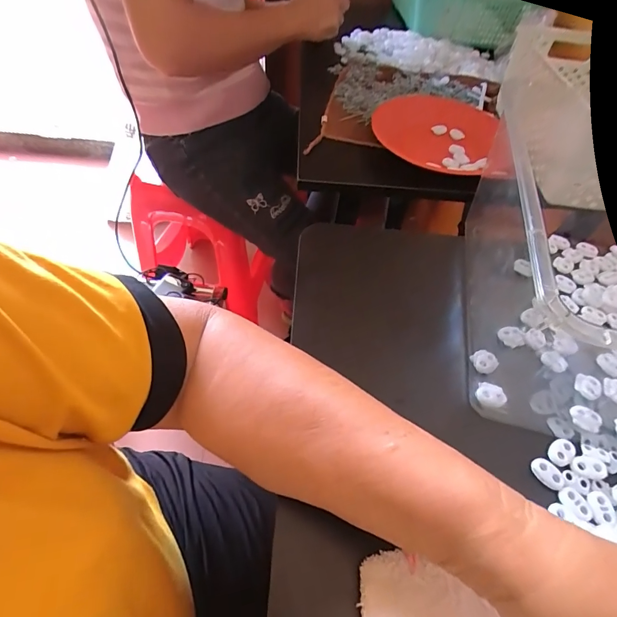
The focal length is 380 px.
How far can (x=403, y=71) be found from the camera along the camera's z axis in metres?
0.72

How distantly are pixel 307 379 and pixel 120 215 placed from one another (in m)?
1.45

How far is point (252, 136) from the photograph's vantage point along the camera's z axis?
0.81m

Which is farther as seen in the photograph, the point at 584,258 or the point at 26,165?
the point at 26,165

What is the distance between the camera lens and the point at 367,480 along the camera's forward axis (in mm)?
192

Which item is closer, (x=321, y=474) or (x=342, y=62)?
(x=321, y=474)

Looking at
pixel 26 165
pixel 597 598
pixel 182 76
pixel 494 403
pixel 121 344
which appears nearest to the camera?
pixel 597 598

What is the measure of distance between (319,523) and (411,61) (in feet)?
2.65

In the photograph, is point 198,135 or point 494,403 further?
point 198,135

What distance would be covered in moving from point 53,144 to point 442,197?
1.86 metres

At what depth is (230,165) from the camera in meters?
0.83

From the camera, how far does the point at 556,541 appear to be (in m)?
0.15

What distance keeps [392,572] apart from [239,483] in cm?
26.0

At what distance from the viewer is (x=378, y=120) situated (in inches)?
22.28

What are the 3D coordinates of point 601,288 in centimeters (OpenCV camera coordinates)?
(30.2, -2.0, 39.2)

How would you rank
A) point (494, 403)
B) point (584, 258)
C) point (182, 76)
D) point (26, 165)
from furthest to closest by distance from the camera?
point (26, 165) → point (182, 76) → point (584, 258) → point (494, 403)

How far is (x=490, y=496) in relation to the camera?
6.67 inches

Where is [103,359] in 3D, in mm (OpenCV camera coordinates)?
(-108, 27, 201)

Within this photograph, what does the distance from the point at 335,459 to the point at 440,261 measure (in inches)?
12.73

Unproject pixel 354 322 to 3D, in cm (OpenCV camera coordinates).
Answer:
(6.0, 1.8, 49.1)

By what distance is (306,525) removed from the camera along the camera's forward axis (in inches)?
9.47

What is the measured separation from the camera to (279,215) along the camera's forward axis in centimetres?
77.3
